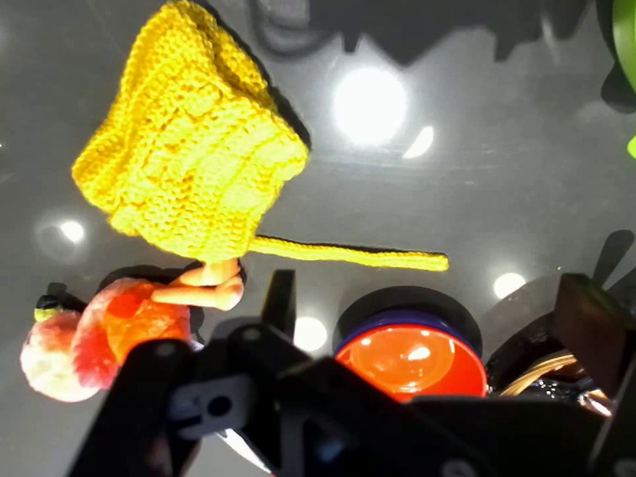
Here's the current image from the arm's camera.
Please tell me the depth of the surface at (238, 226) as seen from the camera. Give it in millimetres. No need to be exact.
The camera is 397 mm from the surface at (238, 226).
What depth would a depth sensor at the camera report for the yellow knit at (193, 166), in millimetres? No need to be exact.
About 370 mm.
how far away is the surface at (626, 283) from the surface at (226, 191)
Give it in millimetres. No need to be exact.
My estimate is 347 mm.
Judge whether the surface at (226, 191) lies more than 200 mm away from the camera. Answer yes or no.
yes
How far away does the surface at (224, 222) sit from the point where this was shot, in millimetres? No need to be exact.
It's 393 mm away.
